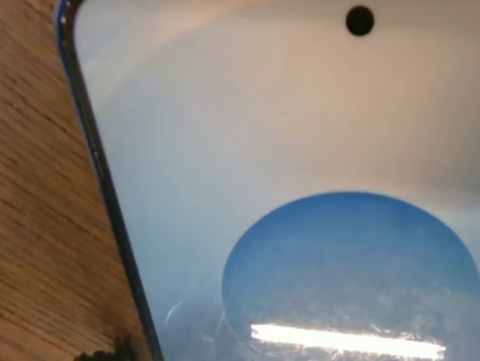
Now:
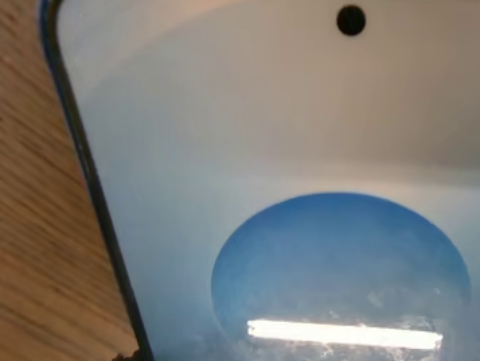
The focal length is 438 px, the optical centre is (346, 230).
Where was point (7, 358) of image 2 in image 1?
out of view
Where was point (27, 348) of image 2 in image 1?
out of view
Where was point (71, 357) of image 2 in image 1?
out of view
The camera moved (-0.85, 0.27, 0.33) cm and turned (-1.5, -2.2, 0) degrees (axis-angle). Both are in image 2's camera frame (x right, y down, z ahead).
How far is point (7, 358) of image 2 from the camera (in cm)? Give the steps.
Same point in image 1: out of view, so can't triangulate
Estimated depth ≈ 10.4 cm
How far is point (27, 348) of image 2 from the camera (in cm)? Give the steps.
Same point in image 1: out of view, so can't triangulate
Estimated depth ≈ 10.2 cm
